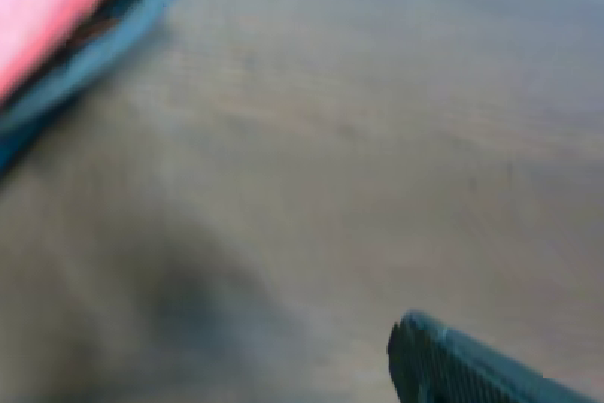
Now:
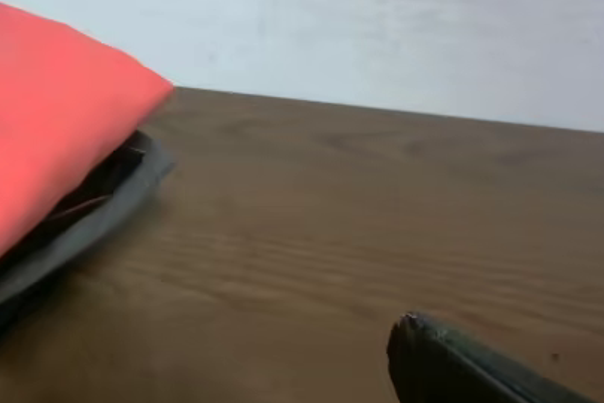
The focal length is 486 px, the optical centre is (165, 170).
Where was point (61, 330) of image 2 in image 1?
[81, 141]
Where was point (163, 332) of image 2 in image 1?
[169, 143]
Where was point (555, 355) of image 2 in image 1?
[510, 168]
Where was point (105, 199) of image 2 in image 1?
[114, 23]
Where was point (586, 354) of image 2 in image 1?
[538, 167]
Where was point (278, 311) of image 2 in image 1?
[271, 127]
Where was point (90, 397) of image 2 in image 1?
[108, 193]
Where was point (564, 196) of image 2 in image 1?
[570, 25]
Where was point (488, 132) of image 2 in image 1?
out of view
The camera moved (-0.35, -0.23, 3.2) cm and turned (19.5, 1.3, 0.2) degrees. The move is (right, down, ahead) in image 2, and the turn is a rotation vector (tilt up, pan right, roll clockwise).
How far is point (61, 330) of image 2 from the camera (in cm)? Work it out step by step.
In image 1: (81, 141)
Lens distortion: small
Corrected for the turn = (81, 141) rotated by (-19.5, -1.3, -0.2) degrees = (66, 311)
Shift in y = 311 - 330 = -19 px
Pixels from centre = 311 - 170 = 141 px
Depth = (focal length * move down - pixels from centre * move ahead) / shift = (486 * (-0.23) - 141 * 3.2) / (-19) = (-111.78 - 451.2) / (-19) = -562.98 / (-19) = 29.6 cm
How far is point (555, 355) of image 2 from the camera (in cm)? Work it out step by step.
In image 1: (510, 168)
Lens distortion: too large to triangulate
Estimated depth ~ 30.8 cm
